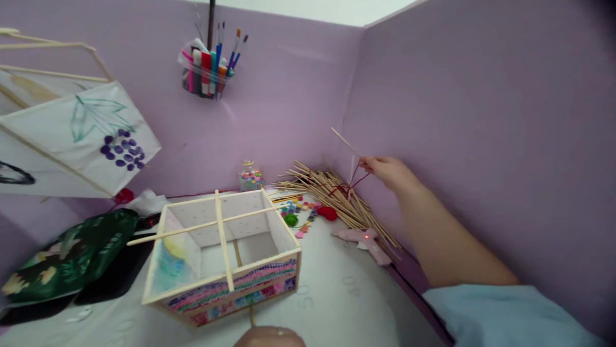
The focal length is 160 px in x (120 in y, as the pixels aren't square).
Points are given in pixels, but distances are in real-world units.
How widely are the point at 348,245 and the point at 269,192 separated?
35.1 cm

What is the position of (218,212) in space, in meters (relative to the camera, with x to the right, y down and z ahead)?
(-0.150, 0.088, 0.257)

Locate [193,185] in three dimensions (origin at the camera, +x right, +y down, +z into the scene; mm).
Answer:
(-397, 55, 527)

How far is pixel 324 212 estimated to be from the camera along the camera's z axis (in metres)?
0.498

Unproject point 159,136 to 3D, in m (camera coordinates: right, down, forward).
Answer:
(-0.450, -0.148, 0.457)

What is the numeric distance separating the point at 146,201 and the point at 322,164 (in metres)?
0.624

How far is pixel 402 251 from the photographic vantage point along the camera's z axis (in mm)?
414

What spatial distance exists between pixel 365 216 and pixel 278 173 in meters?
0.358

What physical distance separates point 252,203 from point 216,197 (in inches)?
3.23

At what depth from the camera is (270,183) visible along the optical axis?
64.0 centimetres

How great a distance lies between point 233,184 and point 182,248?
29.7cm

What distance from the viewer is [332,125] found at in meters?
0.556

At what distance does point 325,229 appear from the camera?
45.5cm

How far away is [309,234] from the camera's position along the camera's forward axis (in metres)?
0.437

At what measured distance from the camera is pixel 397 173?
12.38 inches

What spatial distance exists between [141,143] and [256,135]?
10.84 inches

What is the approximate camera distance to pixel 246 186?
0.514m

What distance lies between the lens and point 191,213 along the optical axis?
1.002 feet
